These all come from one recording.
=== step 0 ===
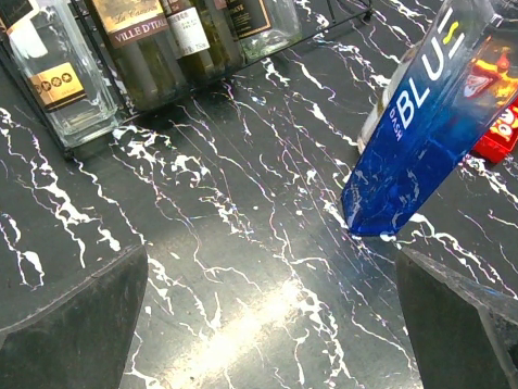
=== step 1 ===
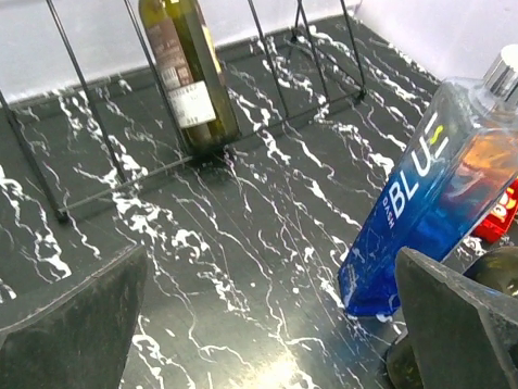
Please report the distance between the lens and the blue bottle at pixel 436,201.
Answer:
30.8 centimetres
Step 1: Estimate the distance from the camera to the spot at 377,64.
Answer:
79.2 centimetres
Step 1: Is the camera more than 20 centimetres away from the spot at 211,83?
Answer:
yes
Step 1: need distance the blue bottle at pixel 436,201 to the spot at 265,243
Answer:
24.5 centimetres
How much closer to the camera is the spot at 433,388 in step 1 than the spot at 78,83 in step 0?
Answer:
31.4 centimetres
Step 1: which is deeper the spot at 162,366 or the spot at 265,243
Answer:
the spot at 265,243
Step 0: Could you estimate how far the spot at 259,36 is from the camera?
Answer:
54.6 centimetres
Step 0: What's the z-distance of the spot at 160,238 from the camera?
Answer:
44.3 centimetres
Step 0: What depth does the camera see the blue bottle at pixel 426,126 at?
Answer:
31.7 centimetres
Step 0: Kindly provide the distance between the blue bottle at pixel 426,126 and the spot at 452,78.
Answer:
4.6 centimetres
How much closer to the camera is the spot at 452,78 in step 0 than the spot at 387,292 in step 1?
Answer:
14.4 centimetres
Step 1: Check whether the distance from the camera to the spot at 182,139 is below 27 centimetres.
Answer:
no
